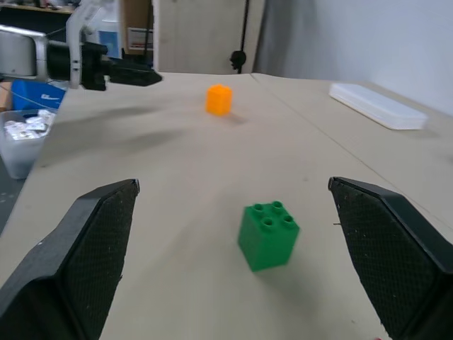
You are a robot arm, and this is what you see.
Query: Which has less clearance from the photo's bottom edge, the yellow-orange cube at [219, 99] or the green cube at [270, 230]?
Result: the green cube
Query: If you ran a tape measure from the lens to each object, which of the yellow-orange cube at [219, 99] or the green cube at [270, 230] would give the smaller reading?
Result: the green cube
Query: Using top-left origin pixel coordinates, which of the green cube at [270, 230] or the yellow-orange cube at [219, 99] has the maximum vertical coordinate?
Result: the green cube
